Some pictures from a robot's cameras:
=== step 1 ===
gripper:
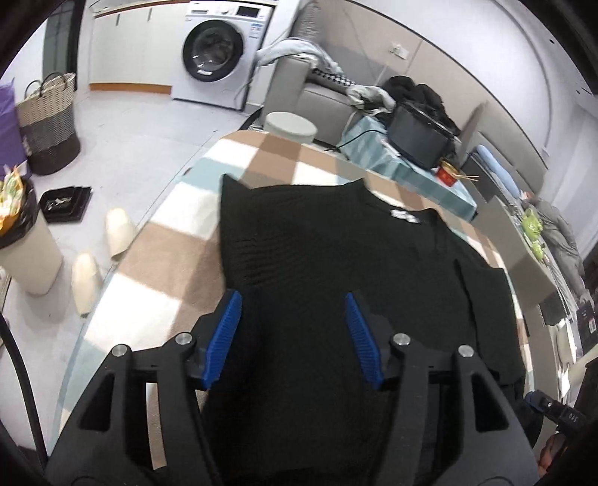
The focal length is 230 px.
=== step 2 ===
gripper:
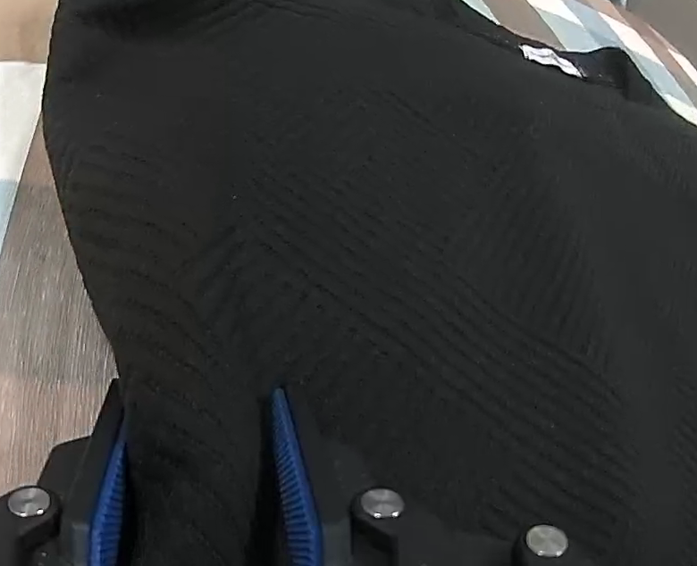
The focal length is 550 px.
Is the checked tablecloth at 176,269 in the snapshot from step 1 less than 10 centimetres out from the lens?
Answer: no
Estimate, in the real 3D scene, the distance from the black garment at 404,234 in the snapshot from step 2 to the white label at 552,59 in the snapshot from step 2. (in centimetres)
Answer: 25.8
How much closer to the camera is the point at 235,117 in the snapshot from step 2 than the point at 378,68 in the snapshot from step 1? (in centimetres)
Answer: 175.1
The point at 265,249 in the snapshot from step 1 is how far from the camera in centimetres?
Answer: 21.5
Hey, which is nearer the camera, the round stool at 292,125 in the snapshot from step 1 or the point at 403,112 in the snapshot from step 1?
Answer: point at 403,112 in the snapshot from step 1
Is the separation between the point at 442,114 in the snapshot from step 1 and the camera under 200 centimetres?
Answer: yes
